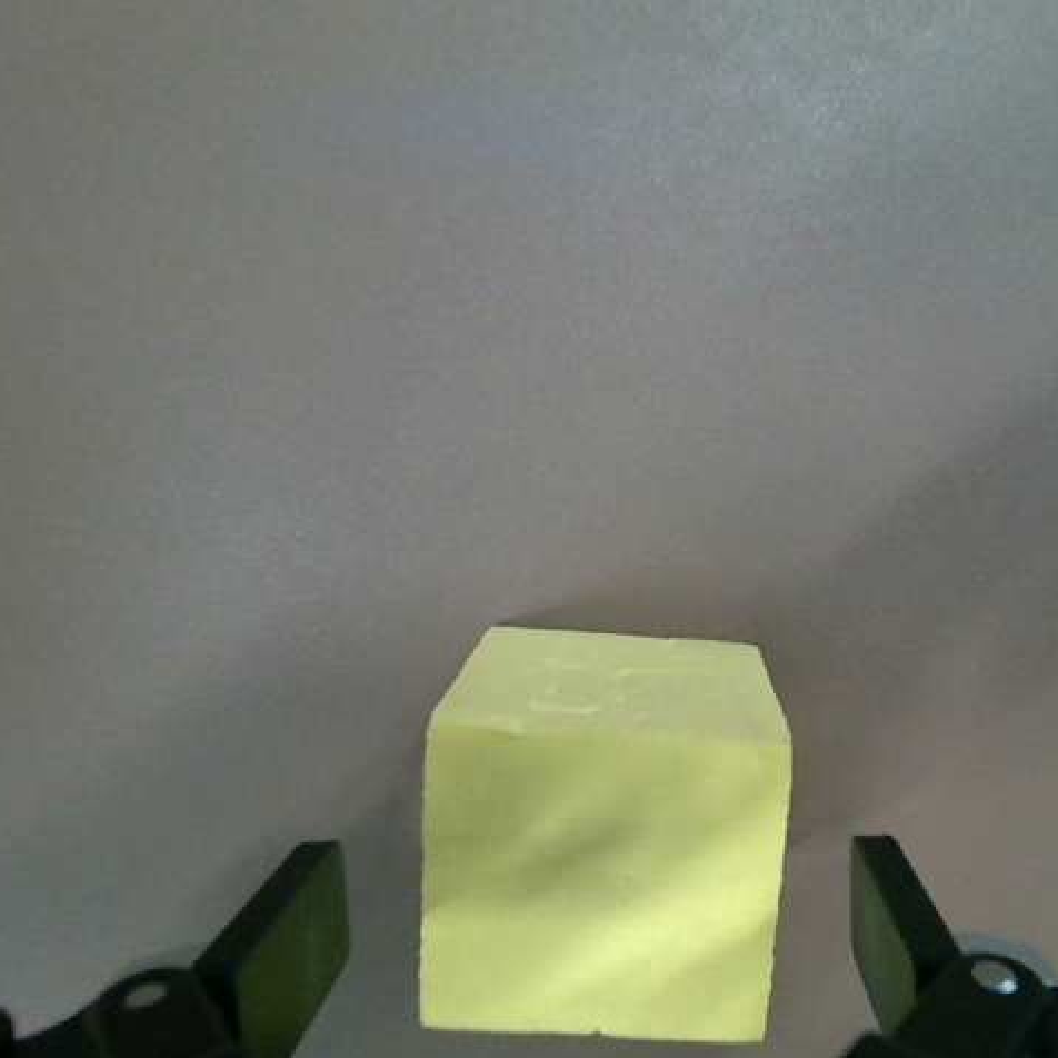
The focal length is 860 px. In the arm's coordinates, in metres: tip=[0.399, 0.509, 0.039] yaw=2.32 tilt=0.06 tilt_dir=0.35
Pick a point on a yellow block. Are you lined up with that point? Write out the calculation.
Yellow block: at (603, 870)
Spot straight below the gripper: (599, 849)
Error right in the image ≈ 0.003 m
Error up in the image ≈ 0.007 m (measured in the arm's xy plane; from this camera angle, the point appears below the landing spot)
Image right, in the arm's axes = (cos(yaw), sin(yaw)) = (cos(2.32), sin(2.32)) = (-0.681, 0.732)
Image up, in the arm's axes = (-sin(yaw), cos(yaw)) = (-0.732, -0.681)
Move = error right × image right + error up × image up = 0.003 × (-0.681, 0.732) + 0.007 × (-0.732, -0.681) = (-0.007, -0.003) m
New position = tip + move = (0.399, 0.509) + (-0.007, -0.003) = (0.392, 0.506) m
Length of the move = √((-0.007)² + (-0.003)²) = 0.008 m
Lined up (within 0.02 m)? 0.008 < 0.02, so yes
